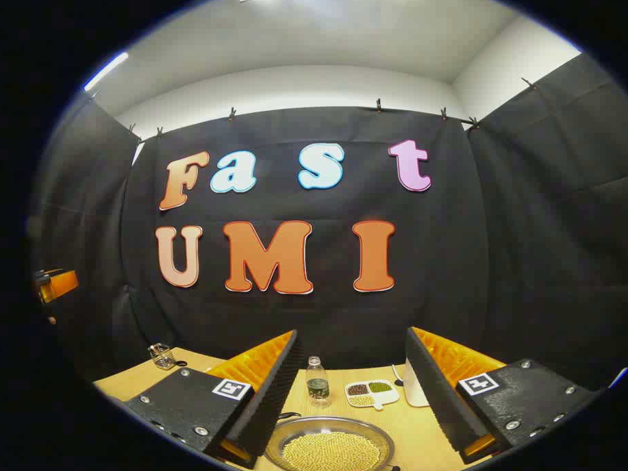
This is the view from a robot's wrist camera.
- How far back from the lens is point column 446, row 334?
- 707mm
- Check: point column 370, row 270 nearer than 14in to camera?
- Nope
